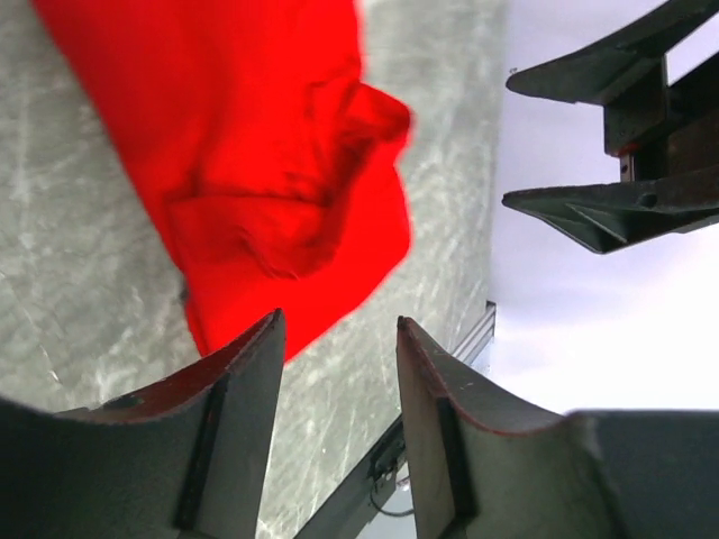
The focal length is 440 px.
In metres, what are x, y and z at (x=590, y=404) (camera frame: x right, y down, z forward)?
(0.416, 0.237, 0.780)

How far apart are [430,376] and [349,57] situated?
0.30 metres

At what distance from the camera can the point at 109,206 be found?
0.758ft

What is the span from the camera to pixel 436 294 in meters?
0.59

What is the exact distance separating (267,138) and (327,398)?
10.53 inches

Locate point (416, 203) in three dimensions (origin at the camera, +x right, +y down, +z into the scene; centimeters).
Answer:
(6.5, -7.6, 48.8)

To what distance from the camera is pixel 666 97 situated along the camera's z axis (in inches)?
10.32

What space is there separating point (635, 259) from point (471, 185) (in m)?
0.26

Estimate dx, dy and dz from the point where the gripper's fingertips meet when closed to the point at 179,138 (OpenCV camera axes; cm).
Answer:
(-8.9, -8.9, 8.3)

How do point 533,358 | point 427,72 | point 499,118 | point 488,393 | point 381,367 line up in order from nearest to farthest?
1. point 488,393
2. point 427,72
3. point 381,367
4. point 499,118
5. point 533,358

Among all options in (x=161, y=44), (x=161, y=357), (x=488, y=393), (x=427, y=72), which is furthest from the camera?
(x=427, y=72)

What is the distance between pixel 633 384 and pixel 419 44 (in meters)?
0.63

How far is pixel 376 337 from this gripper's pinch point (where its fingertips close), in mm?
347

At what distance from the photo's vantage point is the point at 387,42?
14.99 inches

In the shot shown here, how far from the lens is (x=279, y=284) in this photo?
313mm

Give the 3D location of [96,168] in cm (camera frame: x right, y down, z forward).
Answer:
(-13.3, -5.3, 22.2)

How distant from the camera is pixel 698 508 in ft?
0.10

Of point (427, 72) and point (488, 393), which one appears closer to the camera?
point (488, 393)

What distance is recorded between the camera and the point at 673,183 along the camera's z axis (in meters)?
0.22

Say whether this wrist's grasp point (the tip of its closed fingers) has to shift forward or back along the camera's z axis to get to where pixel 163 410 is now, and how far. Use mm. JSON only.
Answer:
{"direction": "back", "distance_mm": 80}

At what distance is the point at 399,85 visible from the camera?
0.41 meters

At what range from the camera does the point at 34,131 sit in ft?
0.65

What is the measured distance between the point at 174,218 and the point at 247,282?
69mm

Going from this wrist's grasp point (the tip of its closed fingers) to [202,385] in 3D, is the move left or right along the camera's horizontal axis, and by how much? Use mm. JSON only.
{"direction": "left", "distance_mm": 24}

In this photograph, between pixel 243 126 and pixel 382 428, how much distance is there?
1.400ft

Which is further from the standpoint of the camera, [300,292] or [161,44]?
[300,292]
